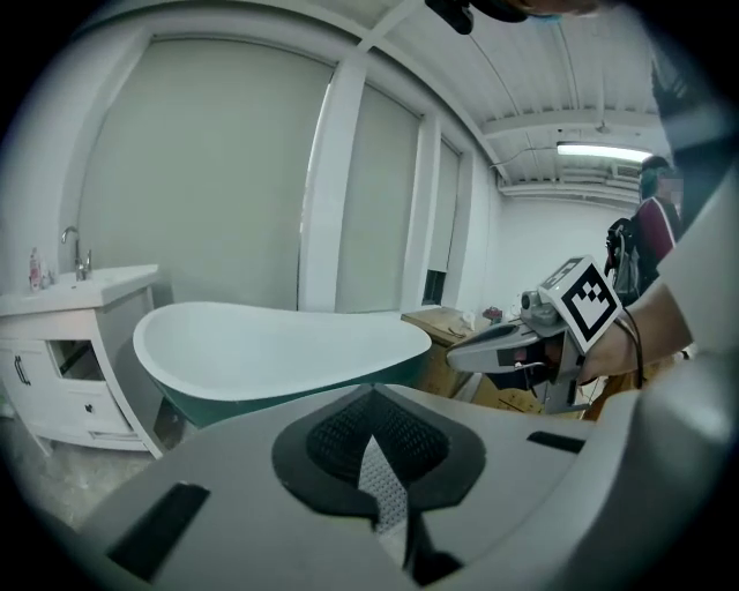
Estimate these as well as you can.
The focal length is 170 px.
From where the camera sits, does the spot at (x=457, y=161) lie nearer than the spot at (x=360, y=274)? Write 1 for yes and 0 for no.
0
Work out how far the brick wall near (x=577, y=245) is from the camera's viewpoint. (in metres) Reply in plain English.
I can't spot any brick wall.
